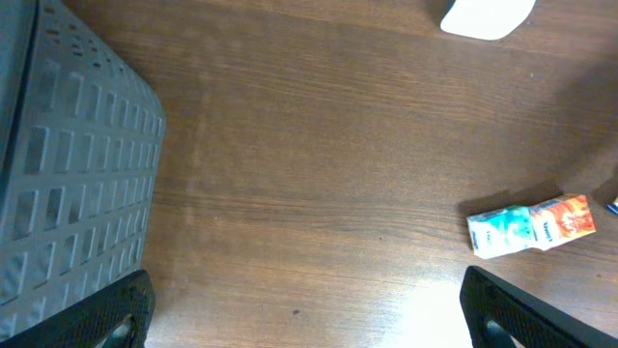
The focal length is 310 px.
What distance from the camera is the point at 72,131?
20.3 cm

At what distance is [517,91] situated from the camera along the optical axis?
429 millimetres

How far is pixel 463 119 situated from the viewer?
0.426 m

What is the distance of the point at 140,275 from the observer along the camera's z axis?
8.9 centimetres

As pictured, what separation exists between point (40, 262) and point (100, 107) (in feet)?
0.372

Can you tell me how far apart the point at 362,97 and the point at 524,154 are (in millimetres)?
240

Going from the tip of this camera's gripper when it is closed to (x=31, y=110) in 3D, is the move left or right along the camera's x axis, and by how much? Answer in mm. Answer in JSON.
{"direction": "left", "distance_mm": 146}

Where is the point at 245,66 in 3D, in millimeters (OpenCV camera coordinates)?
(-86, -144, 413)

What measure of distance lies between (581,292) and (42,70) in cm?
63.0

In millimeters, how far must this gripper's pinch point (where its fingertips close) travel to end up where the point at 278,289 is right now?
345

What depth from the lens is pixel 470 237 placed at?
0.428 m

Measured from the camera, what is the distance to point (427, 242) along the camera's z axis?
0.426 meters

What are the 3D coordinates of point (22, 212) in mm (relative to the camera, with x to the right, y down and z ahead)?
(-159, 20, 171)

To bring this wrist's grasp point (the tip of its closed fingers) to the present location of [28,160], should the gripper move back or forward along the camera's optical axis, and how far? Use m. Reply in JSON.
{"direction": "forward", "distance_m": 0.073}

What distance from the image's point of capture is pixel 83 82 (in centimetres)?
20.6

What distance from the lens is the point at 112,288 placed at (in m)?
0.078

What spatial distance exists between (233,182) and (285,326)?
0.671ft

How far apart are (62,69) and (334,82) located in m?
0.301

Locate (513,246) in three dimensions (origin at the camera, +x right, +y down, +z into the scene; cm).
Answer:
(26.0, 9.2, 40.0)

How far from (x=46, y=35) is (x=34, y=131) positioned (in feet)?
0.172

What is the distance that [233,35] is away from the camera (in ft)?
1.350

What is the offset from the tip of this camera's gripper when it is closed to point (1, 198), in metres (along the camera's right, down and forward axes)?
(-0.152, -0.022, 0.058)
